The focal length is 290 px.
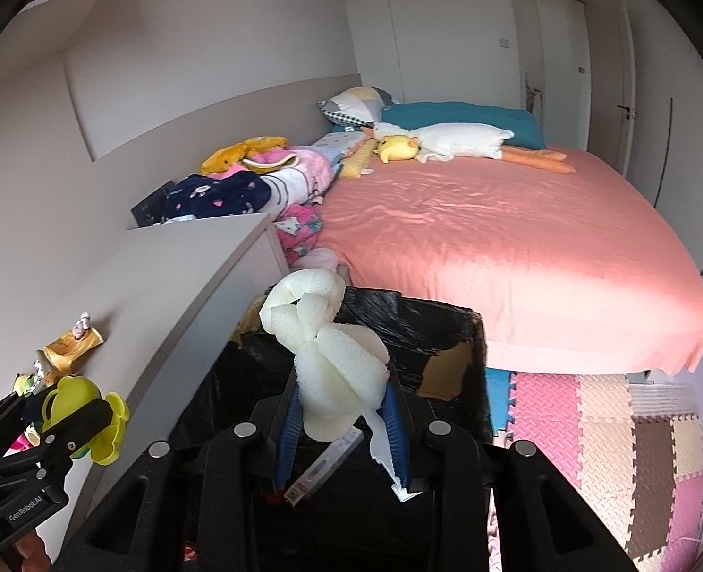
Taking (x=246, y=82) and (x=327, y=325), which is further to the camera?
(x=246, y=82)

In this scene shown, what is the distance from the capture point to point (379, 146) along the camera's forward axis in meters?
1.388

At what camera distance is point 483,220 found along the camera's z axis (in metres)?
0.854

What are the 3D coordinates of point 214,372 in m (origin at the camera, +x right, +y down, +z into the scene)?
(-0.178, 0.110, 0.334)

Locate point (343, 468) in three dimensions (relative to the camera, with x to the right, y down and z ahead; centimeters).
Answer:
(-1.0, 28.3, 38.9)

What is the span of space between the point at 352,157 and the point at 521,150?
3.041 ft

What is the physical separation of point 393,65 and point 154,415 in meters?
2.964

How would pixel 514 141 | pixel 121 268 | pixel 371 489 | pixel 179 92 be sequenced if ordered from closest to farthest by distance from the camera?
pixel 371 489, pixel 121 268, pixel 179 92, pixel 514 141

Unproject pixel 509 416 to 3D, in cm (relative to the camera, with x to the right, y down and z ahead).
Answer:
(53.8, 42.9, 80.2)

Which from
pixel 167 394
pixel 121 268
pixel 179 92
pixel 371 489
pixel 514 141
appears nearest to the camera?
pixel 167 394

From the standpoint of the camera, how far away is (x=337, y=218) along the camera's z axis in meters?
0.950

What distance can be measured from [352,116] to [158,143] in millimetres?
1269

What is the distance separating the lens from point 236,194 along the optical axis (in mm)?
609

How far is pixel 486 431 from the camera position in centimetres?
21.5

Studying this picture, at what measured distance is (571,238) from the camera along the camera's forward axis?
72.9 centimetres

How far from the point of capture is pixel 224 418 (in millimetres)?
326

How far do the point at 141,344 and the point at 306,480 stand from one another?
1.016 ft

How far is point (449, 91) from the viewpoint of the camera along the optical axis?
2.169 meters

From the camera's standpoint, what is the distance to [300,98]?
135.7 centimetres

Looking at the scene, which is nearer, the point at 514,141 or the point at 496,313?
the point at 496,313

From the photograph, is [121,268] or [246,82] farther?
[246,82]

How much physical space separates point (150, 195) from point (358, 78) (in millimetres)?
2391

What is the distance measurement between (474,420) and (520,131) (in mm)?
1716
